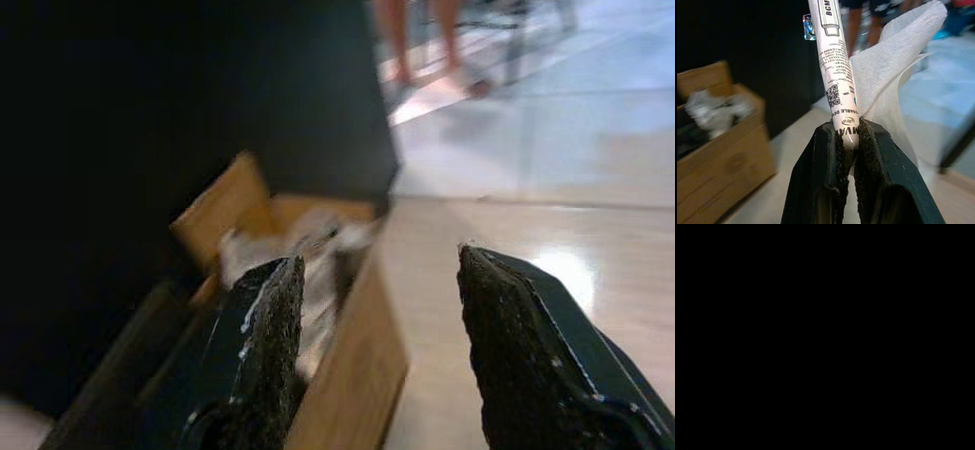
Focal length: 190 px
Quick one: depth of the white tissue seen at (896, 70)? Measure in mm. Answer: Around 113 mm
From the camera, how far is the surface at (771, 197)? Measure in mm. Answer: Around 830 mm
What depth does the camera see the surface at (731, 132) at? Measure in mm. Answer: Around 552 mm
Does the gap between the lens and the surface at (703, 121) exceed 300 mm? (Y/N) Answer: Y
